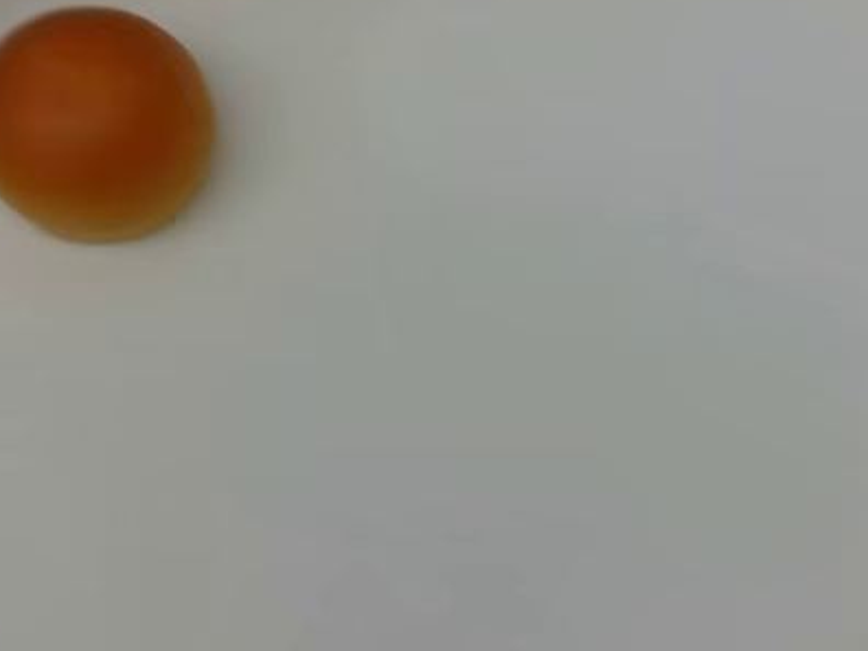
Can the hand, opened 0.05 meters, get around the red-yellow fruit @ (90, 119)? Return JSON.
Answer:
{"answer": false}
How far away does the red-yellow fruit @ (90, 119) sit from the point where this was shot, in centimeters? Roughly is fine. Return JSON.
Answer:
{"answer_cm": 35}
